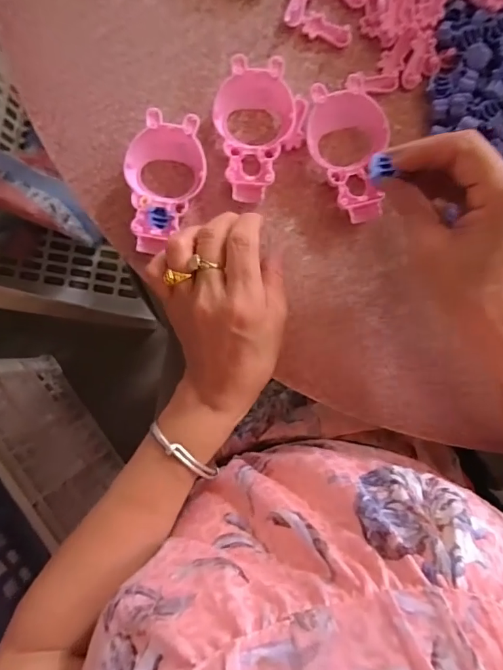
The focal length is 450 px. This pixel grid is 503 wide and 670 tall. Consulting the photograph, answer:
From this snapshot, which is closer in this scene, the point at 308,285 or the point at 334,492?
the point at 334,492

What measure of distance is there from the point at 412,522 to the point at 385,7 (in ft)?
1.21

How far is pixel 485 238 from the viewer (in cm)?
23.8

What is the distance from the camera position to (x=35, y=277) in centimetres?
110.8

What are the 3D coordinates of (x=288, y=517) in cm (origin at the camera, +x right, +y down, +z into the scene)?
(2.2, 10.8, 26.5)

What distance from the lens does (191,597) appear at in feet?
0.76

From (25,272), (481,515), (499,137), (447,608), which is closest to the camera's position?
(447,608)

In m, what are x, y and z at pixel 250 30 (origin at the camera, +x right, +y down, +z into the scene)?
(-0.001, -0.247, 0.364)

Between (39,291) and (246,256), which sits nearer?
(246,256)

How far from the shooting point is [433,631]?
0.600 feet

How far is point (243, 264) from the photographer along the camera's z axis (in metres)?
0.27

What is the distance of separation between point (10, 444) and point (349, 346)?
675mm

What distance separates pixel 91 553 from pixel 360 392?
0.756 ft

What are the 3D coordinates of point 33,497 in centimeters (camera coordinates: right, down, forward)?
(-35.3, 26.3, 72.6)

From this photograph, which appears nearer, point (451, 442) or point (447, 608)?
point (447, 608)

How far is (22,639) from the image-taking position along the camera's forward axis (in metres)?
0.30

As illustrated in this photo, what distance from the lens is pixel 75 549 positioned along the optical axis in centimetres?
31.7

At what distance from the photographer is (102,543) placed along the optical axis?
12.49 inches

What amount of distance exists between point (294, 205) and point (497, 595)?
28.3 centimetres

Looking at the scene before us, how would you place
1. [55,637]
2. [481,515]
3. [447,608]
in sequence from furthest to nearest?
[55,637]
[481,515]
[447,608]

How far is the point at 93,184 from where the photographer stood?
35.9cm

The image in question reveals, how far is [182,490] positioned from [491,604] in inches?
7.87

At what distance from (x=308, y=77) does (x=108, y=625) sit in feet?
1.33
